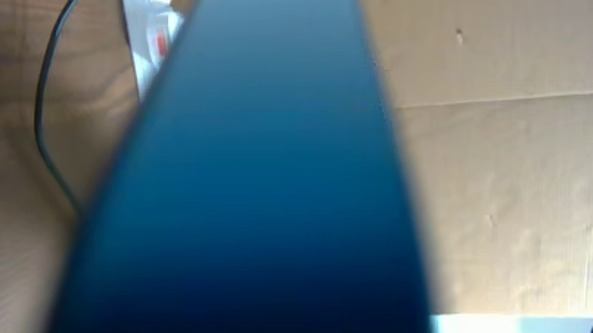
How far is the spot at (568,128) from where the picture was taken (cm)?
80.2 cm
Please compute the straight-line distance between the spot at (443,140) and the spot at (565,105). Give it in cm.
20.4 cm
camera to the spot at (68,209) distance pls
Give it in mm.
374 mm
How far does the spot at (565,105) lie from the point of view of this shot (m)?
0.795 m
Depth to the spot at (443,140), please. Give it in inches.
33.9 in
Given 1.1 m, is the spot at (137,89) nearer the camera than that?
Yes
